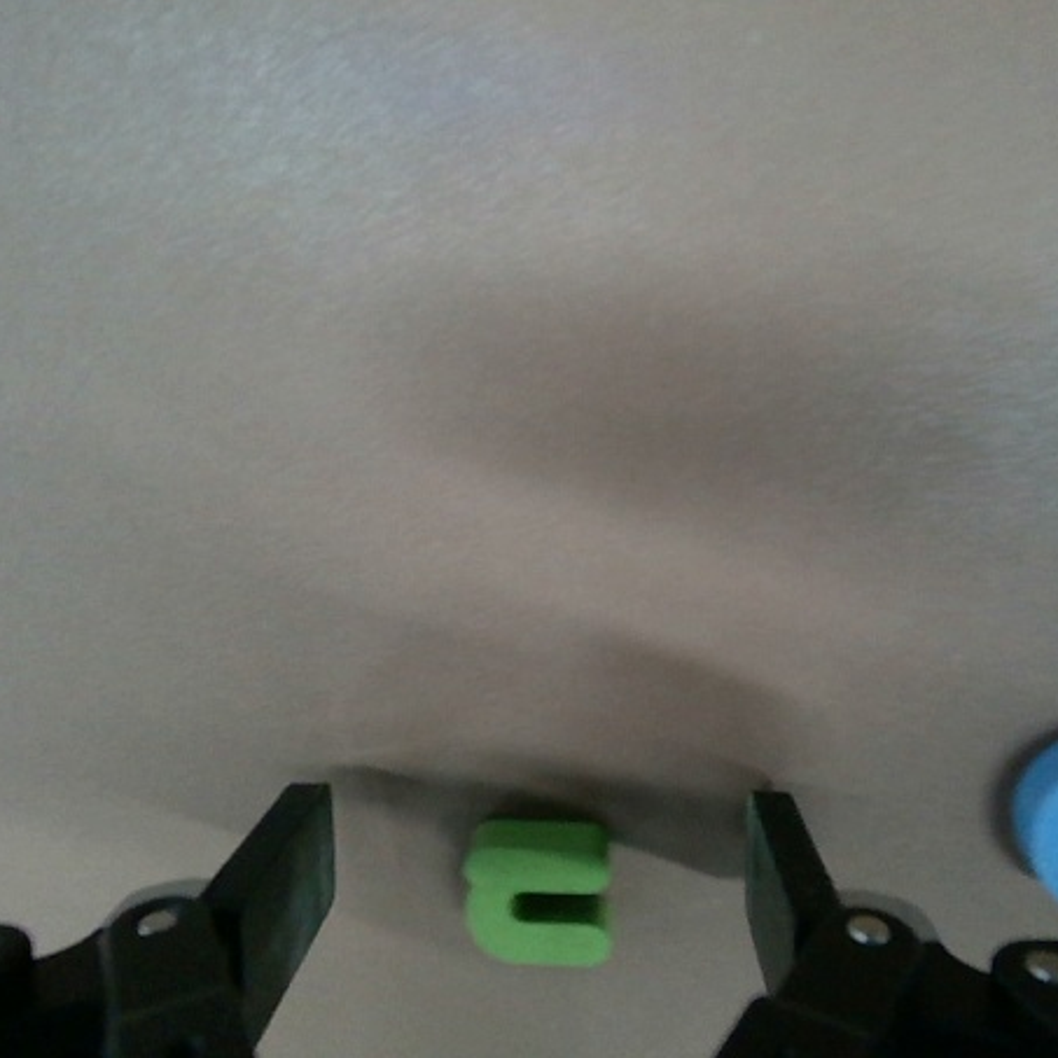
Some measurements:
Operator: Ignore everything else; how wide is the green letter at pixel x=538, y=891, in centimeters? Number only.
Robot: 2.3
